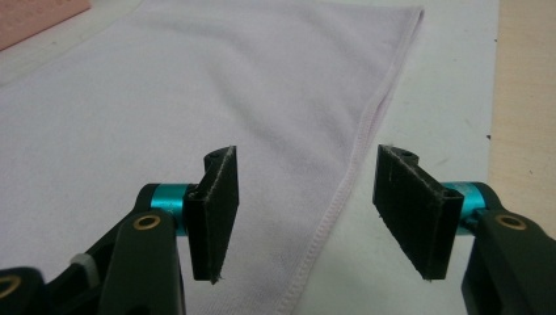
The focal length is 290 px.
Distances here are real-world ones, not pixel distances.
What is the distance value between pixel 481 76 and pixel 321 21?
6.57 inches

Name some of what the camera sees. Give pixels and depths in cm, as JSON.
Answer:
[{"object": "white mat", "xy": [425, 118], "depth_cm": 19.3}, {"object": "lilac towel", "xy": [198, 92], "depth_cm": 24.8}]

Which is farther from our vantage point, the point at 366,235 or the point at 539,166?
the point at 539,166

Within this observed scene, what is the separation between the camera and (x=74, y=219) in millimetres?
173

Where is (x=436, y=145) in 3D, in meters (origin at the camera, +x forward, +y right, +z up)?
(0.177, 0.099, 0.008)

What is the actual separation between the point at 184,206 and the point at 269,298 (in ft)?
0.256

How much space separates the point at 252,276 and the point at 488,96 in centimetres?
20.0

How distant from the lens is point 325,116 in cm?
20.6

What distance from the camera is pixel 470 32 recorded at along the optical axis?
25.9 centimetres

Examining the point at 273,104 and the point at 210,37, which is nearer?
the point at 273,104

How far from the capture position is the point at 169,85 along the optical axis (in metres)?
0.262

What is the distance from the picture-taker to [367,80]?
228 millimetres

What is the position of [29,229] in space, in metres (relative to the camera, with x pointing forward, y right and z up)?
(0.173, -0.152, -0.044)

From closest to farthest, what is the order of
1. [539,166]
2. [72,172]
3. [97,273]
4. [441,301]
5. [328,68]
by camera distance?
[97,273], [441,301], [539,166], [72,172], [328,68]

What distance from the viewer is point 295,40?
28.9 cm

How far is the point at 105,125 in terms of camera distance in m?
0.235

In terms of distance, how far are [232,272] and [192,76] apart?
192 millimetres

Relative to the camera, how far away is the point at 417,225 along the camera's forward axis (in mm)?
75
